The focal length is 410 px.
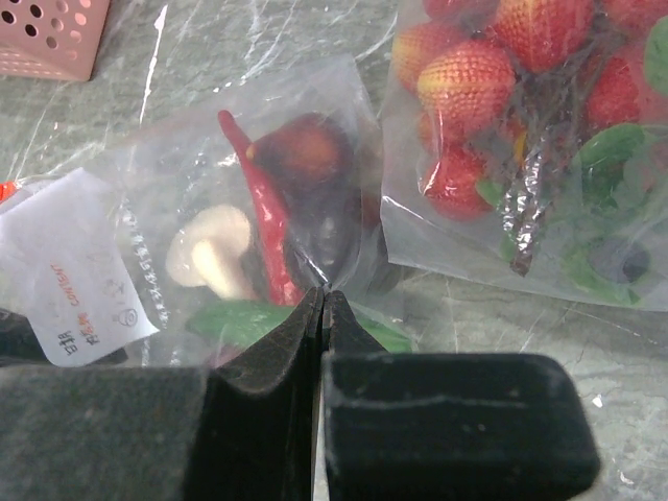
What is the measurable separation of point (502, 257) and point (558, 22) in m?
0.088

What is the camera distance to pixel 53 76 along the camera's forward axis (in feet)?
1.155

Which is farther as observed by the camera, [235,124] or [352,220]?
[235,124]

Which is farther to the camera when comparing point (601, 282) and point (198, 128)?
point (198, 128)

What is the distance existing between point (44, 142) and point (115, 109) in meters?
0.087

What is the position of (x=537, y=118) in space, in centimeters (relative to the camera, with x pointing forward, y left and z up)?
(15.4, -7.4, 4.9)

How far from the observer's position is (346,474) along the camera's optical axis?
37 mm

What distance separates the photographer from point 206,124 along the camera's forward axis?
30.2 cm

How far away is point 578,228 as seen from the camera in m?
0.151

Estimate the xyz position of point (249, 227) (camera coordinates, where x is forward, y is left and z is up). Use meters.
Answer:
(0.263, 0.059, 0.013)

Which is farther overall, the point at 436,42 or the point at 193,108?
the point at 193,108

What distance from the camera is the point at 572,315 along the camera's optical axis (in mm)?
206

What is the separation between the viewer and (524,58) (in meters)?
0.155

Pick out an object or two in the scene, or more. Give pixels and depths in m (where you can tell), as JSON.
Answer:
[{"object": "white mushroom", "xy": [214, 259], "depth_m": 0.262}, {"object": "white label", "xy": [73, 282]}, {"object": "fake food", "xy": [312, 198], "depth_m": 0.249}, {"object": "long red chili", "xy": [263, 224], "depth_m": 0.262}]

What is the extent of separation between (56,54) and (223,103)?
0.149m

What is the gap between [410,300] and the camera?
23.5cm

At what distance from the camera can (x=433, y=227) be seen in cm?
17.1

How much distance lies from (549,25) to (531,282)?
9.6 cm
